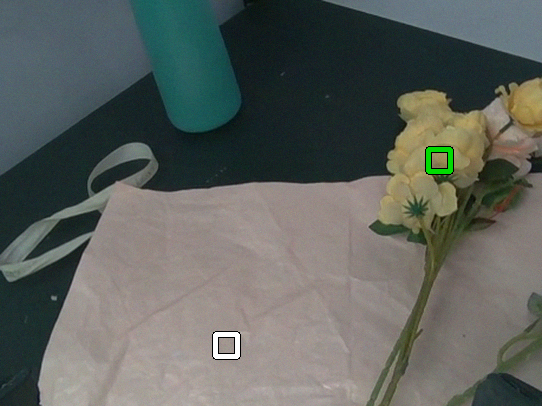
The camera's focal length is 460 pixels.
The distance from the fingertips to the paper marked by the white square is 32 centimetres.
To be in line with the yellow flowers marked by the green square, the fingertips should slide 15 centimetres right.
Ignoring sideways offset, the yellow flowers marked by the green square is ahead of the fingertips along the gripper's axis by 29 centimetres.
